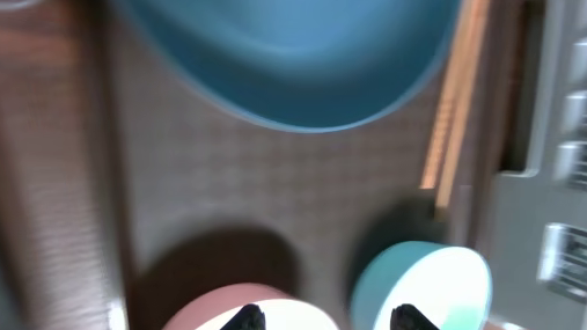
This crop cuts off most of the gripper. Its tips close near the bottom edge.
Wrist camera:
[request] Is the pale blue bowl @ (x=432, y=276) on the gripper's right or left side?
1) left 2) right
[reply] 2) right
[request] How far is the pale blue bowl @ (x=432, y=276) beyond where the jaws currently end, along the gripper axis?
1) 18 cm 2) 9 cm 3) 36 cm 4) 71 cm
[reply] 1) 18 cm
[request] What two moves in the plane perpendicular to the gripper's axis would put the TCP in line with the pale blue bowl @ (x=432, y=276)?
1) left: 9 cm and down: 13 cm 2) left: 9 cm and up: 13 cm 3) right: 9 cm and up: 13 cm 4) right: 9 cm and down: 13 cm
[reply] 4) right: 9 cm and down: 13 cm
